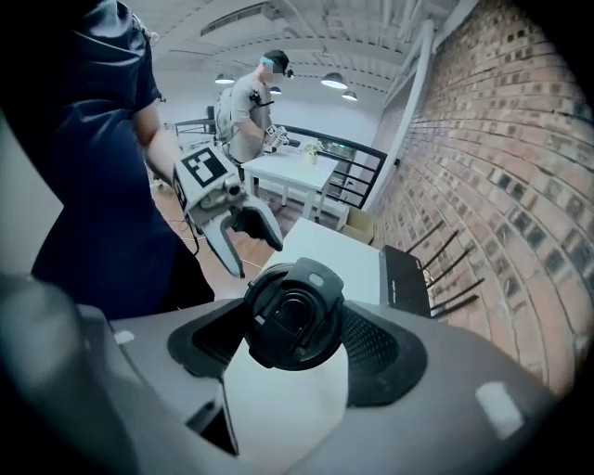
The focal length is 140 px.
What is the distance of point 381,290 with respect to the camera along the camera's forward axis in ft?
1.171

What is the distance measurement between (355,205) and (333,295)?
5.994 feet

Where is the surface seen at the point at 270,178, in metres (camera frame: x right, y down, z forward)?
(-0.170, -0.352, 0.876)

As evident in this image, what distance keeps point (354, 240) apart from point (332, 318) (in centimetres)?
46.5

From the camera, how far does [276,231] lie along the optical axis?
9.34 inches

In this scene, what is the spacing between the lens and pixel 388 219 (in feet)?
3.544

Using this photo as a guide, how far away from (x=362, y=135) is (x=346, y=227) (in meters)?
3.716

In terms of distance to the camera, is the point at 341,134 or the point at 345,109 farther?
the point at 341,134

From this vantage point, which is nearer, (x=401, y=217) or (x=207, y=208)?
(x=207, y=208)

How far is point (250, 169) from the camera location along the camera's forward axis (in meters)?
0.875

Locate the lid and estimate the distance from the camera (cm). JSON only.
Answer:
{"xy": [294, 316], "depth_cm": 8.5}

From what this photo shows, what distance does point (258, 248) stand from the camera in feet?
4.412

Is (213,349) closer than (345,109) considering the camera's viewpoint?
Yes

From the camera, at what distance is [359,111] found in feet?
9.598

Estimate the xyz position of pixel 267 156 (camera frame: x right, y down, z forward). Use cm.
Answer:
(-23.8, -63.0, 106.5)

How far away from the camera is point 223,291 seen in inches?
38.86

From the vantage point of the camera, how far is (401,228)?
81.6 cm

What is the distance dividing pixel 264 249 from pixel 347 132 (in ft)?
13.713
